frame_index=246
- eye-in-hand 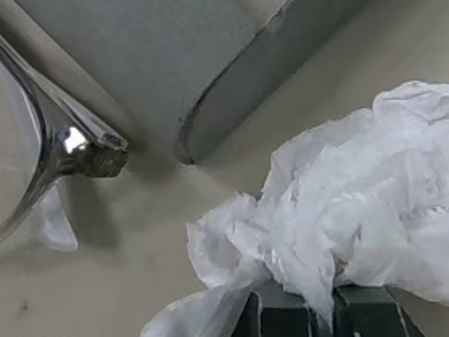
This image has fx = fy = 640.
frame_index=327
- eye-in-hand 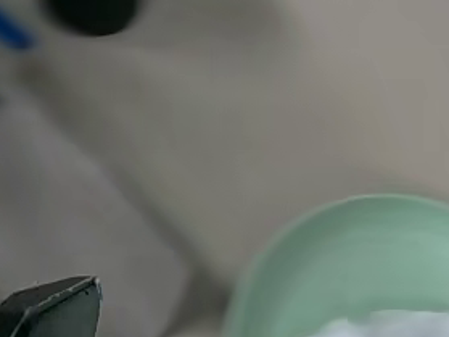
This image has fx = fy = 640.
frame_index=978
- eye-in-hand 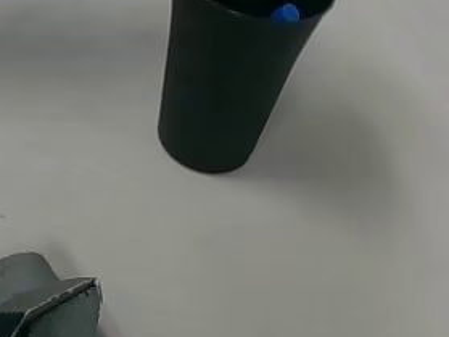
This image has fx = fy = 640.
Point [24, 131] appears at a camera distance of 348 mm.
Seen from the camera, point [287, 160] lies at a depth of 386 mm.
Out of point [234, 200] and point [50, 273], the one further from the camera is point [234, 200].
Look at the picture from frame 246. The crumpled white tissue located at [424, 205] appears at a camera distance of 91 mm.
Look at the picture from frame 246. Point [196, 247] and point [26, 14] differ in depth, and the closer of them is point [196, 247].
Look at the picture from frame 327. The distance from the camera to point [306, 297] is 288 mm.
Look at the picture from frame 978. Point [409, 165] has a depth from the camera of 412 mm.
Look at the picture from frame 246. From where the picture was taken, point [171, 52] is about 98 mm away.
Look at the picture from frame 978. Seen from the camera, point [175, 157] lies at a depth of 361 mm.
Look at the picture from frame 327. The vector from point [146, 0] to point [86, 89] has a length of 78 mm.
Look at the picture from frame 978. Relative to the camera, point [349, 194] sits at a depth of 381 mm.
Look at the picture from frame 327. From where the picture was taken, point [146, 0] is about 386 mm away.
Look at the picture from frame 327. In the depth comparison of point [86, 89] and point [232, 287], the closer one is point [232, 287].
